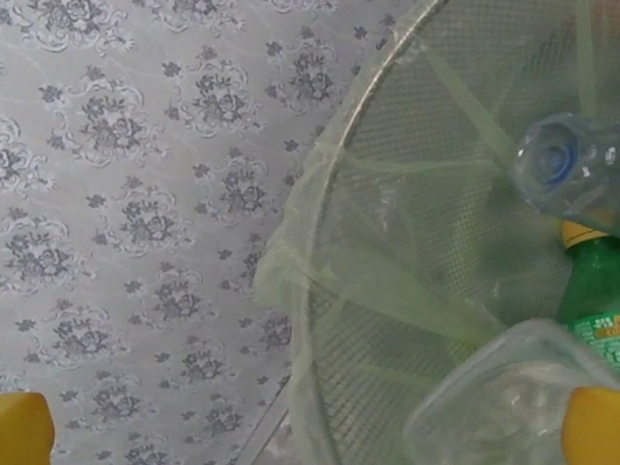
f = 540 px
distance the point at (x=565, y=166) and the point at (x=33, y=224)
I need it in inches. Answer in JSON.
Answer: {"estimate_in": 14.0}
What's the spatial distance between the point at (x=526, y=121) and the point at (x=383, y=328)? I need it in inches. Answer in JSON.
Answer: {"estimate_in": 5.1}
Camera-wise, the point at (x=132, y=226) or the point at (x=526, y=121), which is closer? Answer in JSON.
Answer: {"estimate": "point at (x=526, y=121)"}
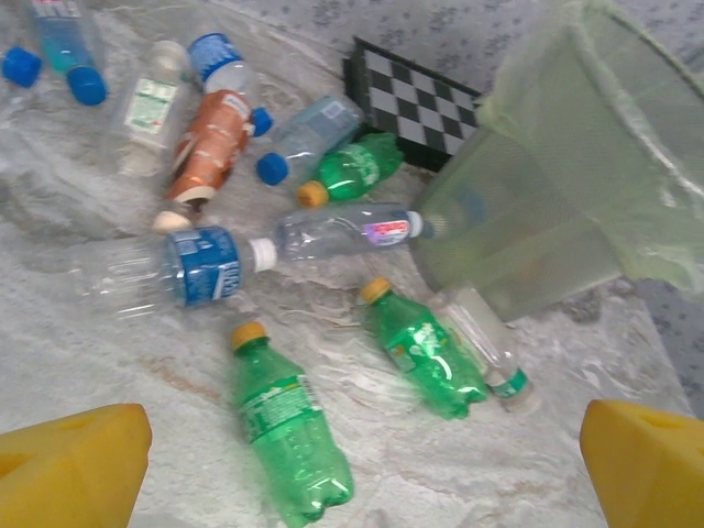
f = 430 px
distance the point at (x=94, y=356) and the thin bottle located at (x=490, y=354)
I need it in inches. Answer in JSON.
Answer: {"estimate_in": 14.4}
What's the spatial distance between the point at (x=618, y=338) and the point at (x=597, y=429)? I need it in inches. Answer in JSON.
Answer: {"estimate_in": 27.5}
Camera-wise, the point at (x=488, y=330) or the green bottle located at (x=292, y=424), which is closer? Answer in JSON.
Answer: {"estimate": "green bottle located at (x=292, y=424)"}
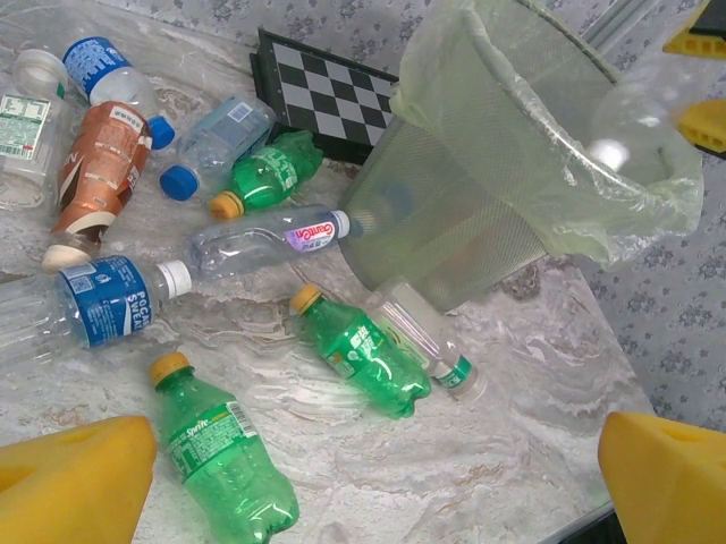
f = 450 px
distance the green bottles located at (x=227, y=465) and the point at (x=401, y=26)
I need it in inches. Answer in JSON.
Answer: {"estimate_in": 27.5}
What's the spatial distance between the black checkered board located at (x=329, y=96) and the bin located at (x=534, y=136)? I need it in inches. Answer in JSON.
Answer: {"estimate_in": 14.7}
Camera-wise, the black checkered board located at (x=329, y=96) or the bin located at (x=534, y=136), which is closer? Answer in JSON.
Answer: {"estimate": "bin"}
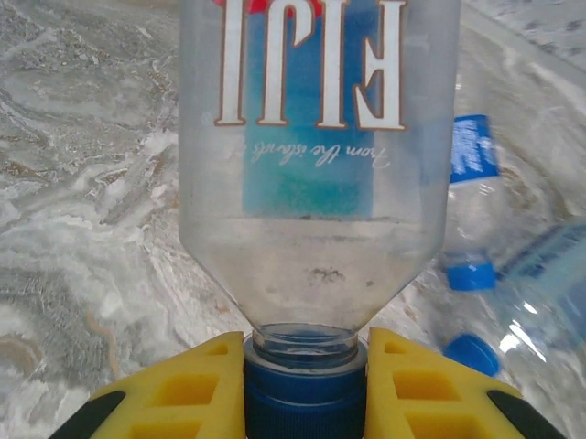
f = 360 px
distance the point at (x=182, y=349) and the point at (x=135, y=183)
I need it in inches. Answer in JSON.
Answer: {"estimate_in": 4.3}
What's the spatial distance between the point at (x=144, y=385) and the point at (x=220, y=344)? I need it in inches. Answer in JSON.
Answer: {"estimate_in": 0.8}
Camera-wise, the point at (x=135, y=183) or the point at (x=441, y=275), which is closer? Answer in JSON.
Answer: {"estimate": "point at (x=135, y=183)"}
